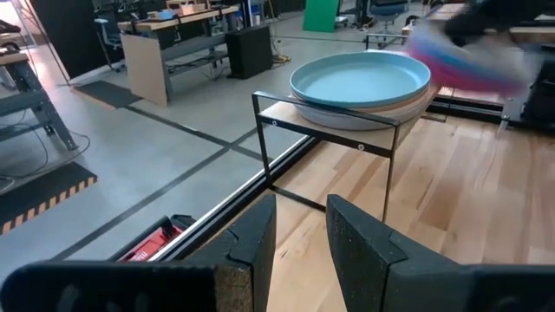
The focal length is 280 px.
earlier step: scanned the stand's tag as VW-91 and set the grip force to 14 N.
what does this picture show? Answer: a gripper's view of a round dish on a black-framed stand, with a workshop behind it.
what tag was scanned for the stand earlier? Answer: the stand's tag was scanned as VW-91.
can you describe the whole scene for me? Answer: it's a workshop-like room with a small black-framed stand on a light wood surface, holding a round dish. dark gripper fingers stick up at the bottom, and something pink and white is blurred at the upper right. workbenches and chairs sit on a grey floor in the background.
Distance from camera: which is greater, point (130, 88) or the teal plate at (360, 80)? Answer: point (130, 88)
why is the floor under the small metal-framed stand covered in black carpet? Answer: it isn't black carpet, the floor under the stand is light wood planks.
